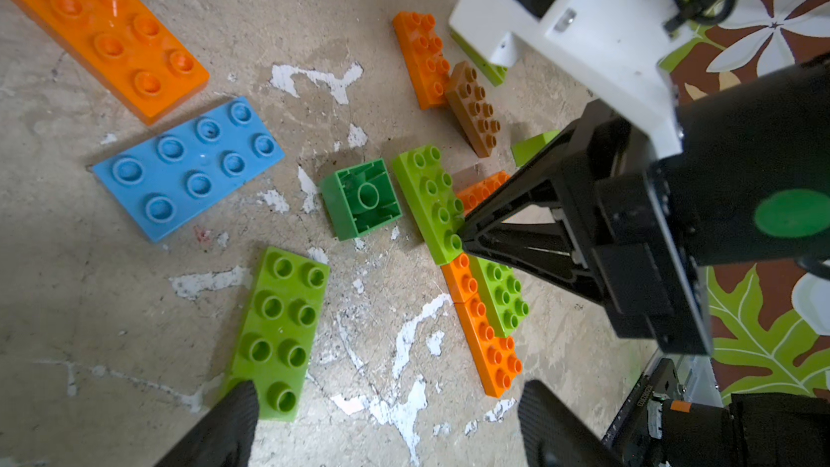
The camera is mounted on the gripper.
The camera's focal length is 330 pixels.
The side of the gripper that the lime brick at 283,310 is on is the left.
To line the gripper up with the blue brick at 187,168 in its own frame, it must move 43 millimeters up.
The side of the gripper that the blue brick at 187,168 is on is the left.
Ignoring sideways offset, the blue brick at 187,168 is ahead of the fingertips along the tool axis by 64 millimeters.
Measured along the approach axis, the fingertips are short of the lime brick at 283,310 by 49 millimeters.
